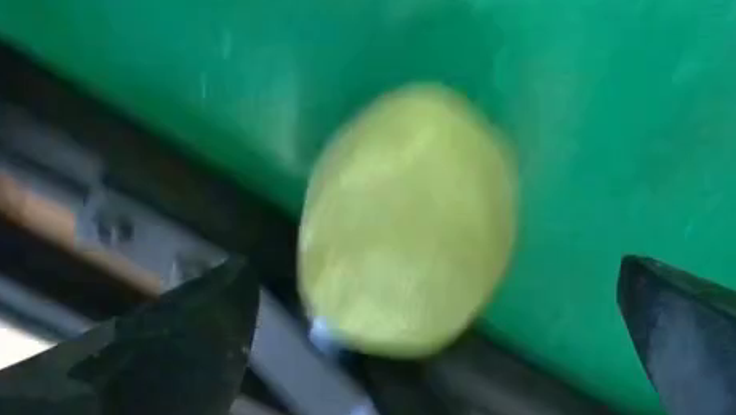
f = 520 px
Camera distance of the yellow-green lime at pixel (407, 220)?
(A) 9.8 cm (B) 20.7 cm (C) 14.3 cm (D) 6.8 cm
(A) 9.8 cm

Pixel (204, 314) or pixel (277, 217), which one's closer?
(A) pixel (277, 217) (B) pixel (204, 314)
(B) pixel (204, 314)

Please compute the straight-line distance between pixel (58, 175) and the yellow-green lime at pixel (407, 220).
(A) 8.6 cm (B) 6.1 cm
(A) 8.6 cm

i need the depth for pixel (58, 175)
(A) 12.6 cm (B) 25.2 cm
(A) 12.6 cm

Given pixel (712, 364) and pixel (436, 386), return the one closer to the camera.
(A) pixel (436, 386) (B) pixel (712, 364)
(B) pixel (712, 364)

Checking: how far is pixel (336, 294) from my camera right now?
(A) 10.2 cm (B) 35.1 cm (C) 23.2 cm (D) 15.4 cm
(A) 10.2 cm

